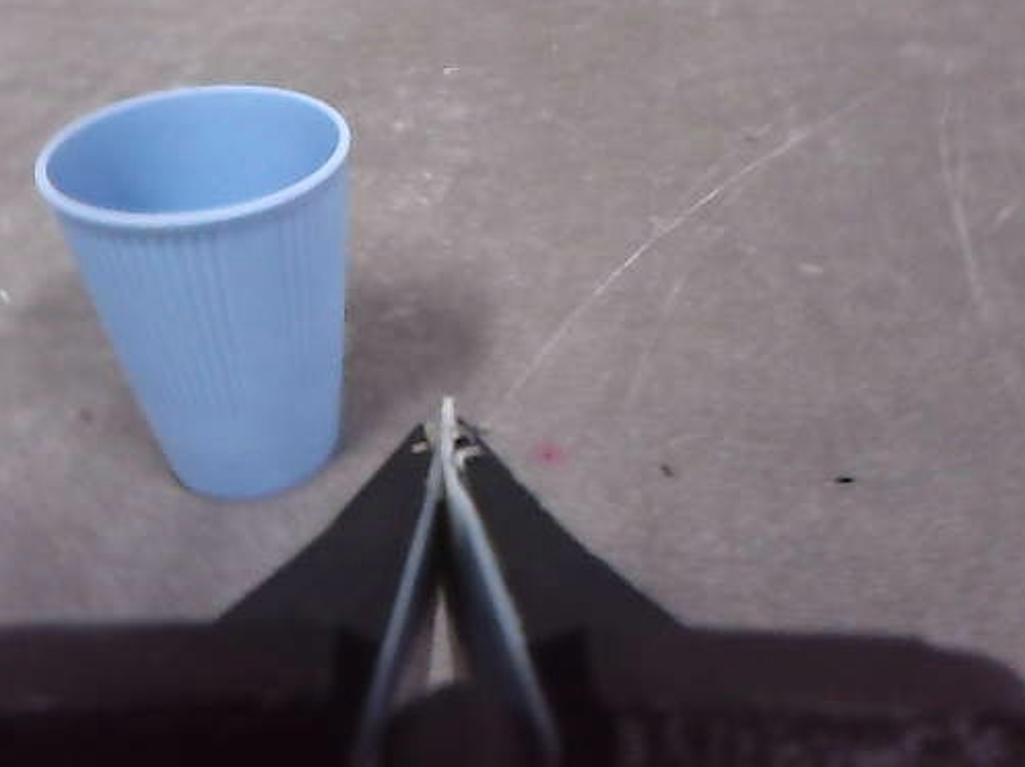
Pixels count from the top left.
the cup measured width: 7.0 cm
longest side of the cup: 12.3 cm
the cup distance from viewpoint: 23.1 cm
